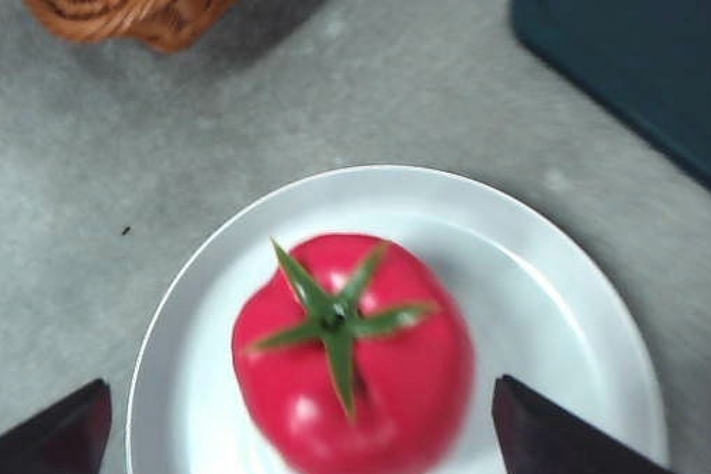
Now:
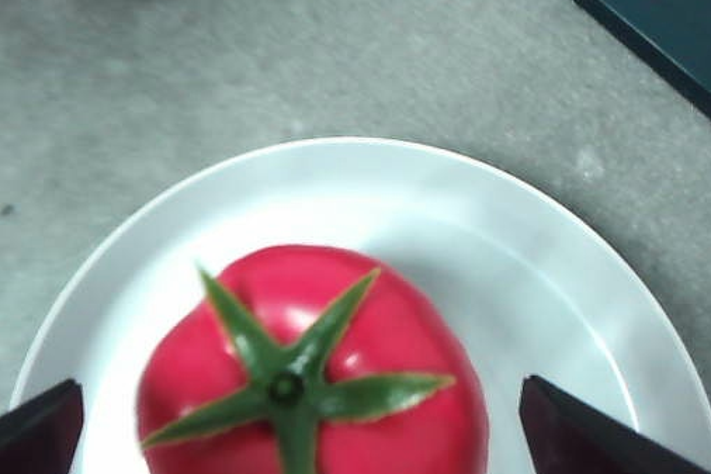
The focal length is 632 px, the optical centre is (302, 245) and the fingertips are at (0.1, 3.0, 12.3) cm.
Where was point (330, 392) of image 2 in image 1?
[361, 323]
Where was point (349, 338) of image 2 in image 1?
[372, 287]
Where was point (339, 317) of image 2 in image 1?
[366, 274]
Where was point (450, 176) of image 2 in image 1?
[450, 191]
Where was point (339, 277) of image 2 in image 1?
[366, 250]
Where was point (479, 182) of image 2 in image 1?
[471, 194]
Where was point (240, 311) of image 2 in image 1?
[302, 272]
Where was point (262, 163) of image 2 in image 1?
[312, 186]
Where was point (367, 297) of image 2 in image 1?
[383, 261]
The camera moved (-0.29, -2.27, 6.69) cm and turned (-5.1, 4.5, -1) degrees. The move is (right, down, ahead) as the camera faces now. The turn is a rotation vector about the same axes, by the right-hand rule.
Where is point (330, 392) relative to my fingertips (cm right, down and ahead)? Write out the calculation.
Same point in image 1: (361, 323)
Lens distortion: small
With the camera's turn undone = (361, 323) rotated by (5.1, -4.5, 1) degrees = (310, 267)
Shift in y = 267 - 392 = -125 px
Pixels from centre = 267 - 245 = 22 px
Depth = (focal length · move down - pixels from centre · move ahead) / shift = (632 · (-2.27) - 22 · 6.69) / (-125) = (-1434.64 - 147.18) / (-125) = -1581.82 / (-125) = 12.7 cm
Right of the camera = (x - centre x) · depth / focal length = (330 - 302) · 12.7 / 632 = 0.6 cm
Down from the camera = (y - centre y) · depth / focal length = (392 - 245) · 12.7 / 632 = 3.0 cm
Offset = (right, down, depth) - fingertips = (0.6, 3.0, 12.7) - (0.1, 3.0, 12.3) = (0.5, 0.0, 0.4) cm
Between the fingers? yes
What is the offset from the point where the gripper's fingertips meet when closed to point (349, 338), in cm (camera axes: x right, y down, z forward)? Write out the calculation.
Same point in image 1: (372, 287)
Lens distortion: small
With the camera's turn undone = (372, 287) rotated by (5.1, -4.5, 1) degrees = (322, 231)
Shift in y = 231 - 338 = -107 px
Pixels from centre = 231 - 245 = -14 px
Depth = (focal length · move down - pixels from centre · move ahead) / shift = (632 · (-2.27) - (-14) · 6.69) / (-107) = (-1434.64 - (-93.66)) / (-107) = -1340.98 / (-107) = 12.5 cm
Right of the camera = (x - centre x) · depth / focal length = (349 - 302) · 12.5 / 632 = 0.9 cm
Down from the camera = (y - centre y) · depth / focal length = (338 - 245) · 12.5 / 632 = 1.8 cm
Offset = (right, down, depth) - fingertips = (0.9, 1.8, 12.5) - (0.1, 3.0, 12.3) = (0.8, -1.2, 0.2) cm
Between the fingers? maybe
